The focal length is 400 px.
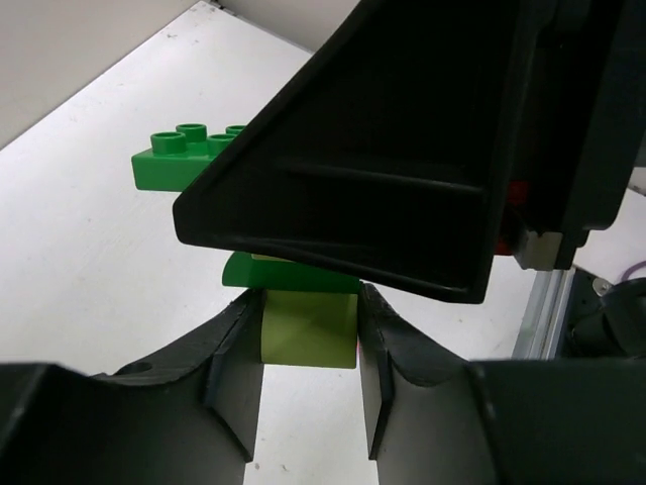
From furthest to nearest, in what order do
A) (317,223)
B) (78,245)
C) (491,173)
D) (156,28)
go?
(156,28)
(78,245)
(317,223)
(491,173)

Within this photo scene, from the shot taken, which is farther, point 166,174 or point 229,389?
point 166,174

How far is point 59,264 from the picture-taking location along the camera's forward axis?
0.452 m

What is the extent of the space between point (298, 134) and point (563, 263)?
0.064 meters

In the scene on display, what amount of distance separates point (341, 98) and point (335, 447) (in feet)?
1.326

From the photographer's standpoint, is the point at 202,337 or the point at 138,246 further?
the point at 138,246

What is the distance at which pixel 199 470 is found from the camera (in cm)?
7.1

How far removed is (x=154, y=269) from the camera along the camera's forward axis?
46.6cm

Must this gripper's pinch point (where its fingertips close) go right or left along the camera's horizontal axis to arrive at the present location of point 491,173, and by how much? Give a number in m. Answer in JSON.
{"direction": "right", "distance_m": 0.038}

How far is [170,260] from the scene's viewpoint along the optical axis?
47.3cm

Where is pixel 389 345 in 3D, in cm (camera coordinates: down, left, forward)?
(2.1, -1.4, 8.6)

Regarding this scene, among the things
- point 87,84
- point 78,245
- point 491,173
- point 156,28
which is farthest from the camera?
point 156,28

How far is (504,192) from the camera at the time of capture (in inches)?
3.00

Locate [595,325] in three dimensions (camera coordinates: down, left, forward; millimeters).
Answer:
(89, -308, 447)

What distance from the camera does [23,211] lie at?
1.554 feet

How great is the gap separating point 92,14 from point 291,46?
0.299 metres

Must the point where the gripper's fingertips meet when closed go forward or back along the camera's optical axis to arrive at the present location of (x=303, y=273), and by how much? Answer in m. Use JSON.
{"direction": "back", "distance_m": 0.024}

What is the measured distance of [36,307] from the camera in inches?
16.81

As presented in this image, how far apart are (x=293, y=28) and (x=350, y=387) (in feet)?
2.045

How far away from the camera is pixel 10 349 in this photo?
406 mm

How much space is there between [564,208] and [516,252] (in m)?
0.016

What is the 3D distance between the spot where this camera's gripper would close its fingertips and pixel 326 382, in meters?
0.316

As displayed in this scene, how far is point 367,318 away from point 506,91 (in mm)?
64

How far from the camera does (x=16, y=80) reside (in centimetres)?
48.7

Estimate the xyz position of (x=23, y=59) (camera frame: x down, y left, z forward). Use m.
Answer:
(-0.232, 0.372, 0.482)

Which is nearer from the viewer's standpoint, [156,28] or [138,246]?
[138,246]

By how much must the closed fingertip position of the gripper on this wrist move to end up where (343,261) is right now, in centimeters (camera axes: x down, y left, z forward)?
(-1.3, -1.0, -5.5)
